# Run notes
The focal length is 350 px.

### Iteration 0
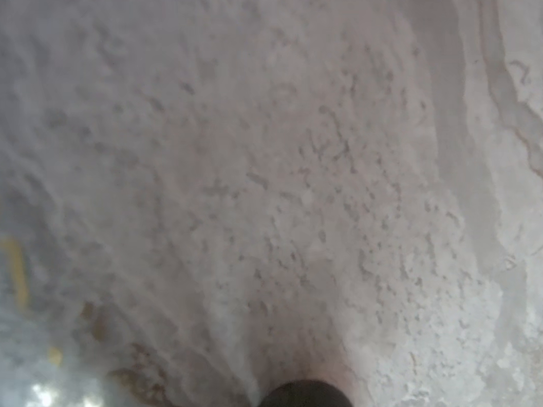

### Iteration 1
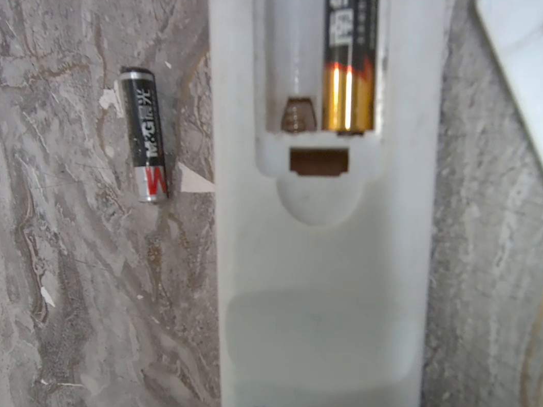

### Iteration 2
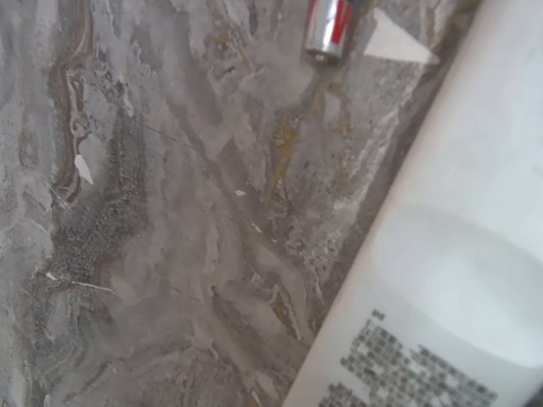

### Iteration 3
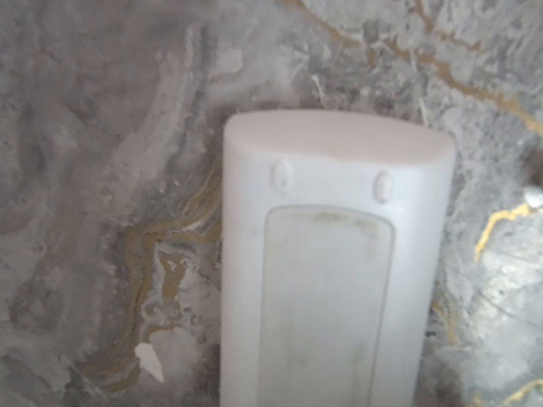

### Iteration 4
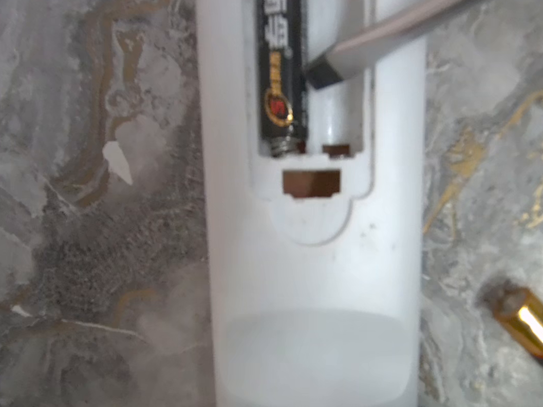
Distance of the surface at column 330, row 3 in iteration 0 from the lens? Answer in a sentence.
It's 2.8 inches away.
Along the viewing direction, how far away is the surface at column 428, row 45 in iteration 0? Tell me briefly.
3.1 inches or so.
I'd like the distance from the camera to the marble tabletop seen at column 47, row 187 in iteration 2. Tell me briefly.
6.8 inches, roughly.
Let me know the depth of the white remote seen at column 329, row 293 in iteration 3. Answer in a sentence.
The camera is 2.8 inches from the white remote seen at column 329, row 293 in iteration 3.
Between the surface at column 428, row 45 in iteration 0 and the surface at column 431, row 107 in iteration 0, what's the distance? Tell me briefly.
0.5 inches or so.
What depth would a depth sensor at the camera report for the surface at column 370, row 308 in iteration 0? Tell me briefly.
3.8 inches.
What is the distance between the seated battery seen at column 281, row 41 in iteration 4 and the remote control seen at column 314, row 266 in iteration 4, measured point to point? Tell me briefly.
Around 1.7 inches, point to point.
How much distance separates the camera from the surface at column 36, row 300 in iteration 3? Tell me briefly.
Roughly 4.4 inches from the viewpoint.
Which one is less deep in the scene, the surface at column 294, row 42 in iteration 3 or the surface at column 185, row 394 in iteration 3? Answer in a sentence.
The surface at column 294, row 42 in iteration 3 is nearer.
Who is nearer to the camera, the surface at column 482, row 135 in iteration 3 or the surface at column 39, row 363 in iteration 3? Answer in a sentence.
The surface at column 482, row 135 in iteration 3 is nearer.
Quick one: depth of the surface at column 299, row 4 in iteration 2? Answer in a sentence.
The surface at column 299, row 4 in iteration 2 sits about 3.9 inches away.
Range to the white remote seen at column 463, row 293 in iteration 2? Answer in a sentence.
That's 2.7 inches.
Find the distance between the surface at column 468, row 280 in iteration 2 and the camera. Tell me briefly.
Roughly 2.6 inches from the viewpoint.
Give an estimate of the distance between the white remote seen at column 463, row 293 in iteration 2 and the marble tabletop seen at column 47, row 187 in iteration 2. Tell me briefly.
Straight line: 7.0 inches.
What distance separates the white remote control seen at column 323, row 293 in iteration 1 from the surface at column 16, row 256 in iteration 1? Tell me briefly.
About 8.2 inches.
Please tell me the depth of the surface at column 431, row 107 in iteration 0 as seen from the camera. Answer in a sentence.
The depth is 3.3 inches.
